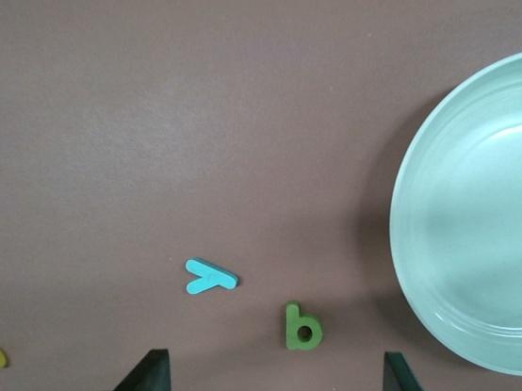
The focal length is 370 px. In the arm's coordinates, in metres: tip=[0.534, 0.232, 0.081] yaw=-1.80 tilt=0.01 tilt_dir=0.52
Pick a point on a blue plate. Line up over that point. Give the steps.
Blue plate: at (497, 219)
Where the gripper would land: (287, 303)
Error right in the picture ~ 0.138 m
Error up in the picture ~ 0.055 m
Picture right, in the arm's axes = (cos(yaw), sin(yaw)) = (cos(-1.80), sin(-1.80)) = (-0.227, -0.974)
Picture up, in the arm's axes = (-sin(yaw), cos(yaw)) = (0.974, -0.227)
Move = error right * picture right + error up * picture up = 0.138 * (-0.227, -0.974) + 0.055 * (0.974, -0.227) = (0.022, -0.147) m
Goal = tip + move = (0.534, 0.232) + (0.022, -0.147) = (0.556, 0.085) m
Length of the move = sqrt(0.022**2 + (-0.147)**2) = 0.149 m
Lined up already (within 0.02 m)? 0.149 >= 0.02, so no
